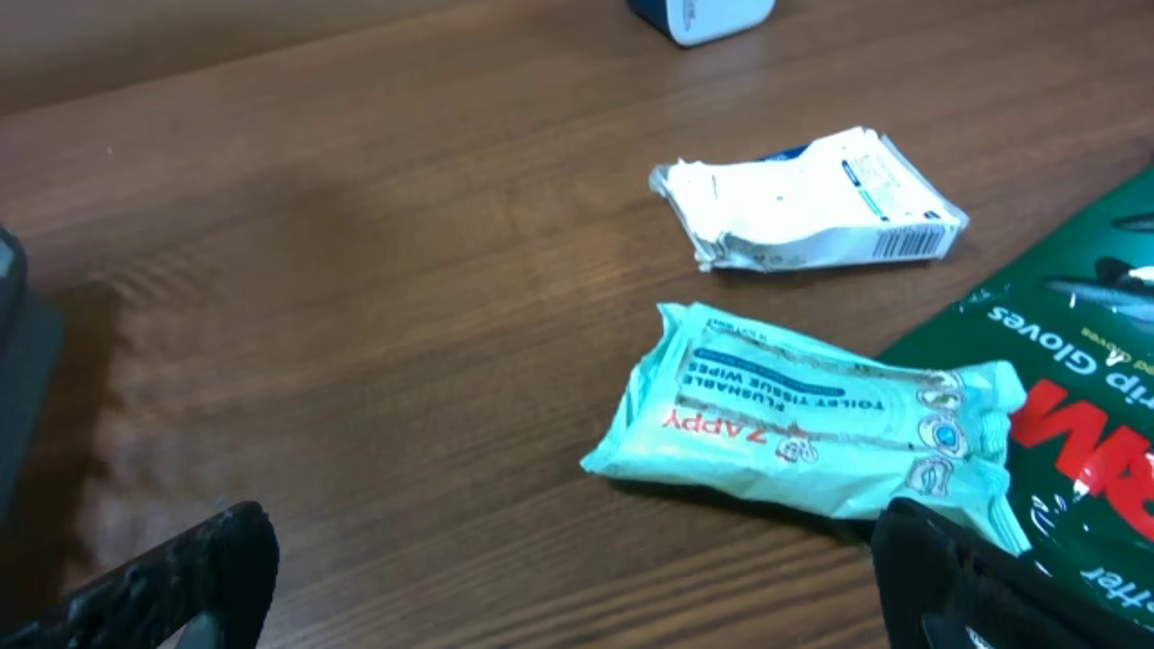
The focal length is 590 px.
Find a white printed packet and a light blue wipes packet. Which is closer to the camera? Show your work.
White printed packet: at (832, 204), depth ≈ 26.4 cm
Light blue wipes packet: at (767, 417), depth ≈ 18.1 cm
Depths: 18.1 < 26.4
Closer to the camera: light blue wipes packet
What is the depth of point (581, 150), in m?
0.349
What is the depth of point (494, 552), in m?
0.198
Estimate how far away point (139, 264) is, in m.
0.324
